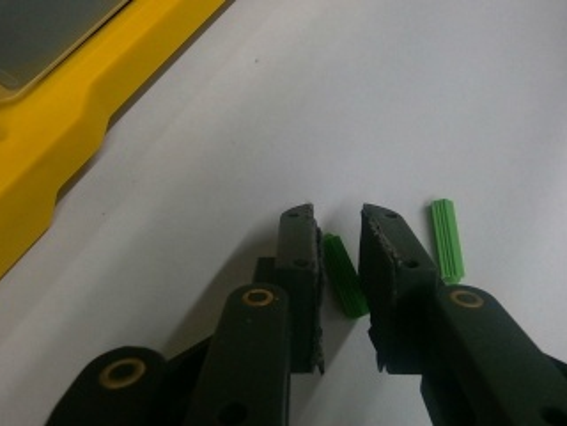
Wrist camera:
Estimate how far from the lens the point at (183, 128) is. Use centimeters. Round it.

13 cm

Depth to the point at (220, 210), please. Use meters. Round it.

0.12 m

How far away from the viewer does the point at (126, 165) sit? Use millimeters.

124 mm

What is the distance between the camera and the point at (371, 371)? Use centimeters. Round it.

10 cm

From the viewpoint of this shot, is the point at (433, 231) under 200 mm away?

yes

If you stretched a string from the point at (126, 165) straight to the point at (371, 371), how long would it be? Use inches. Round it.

4 in

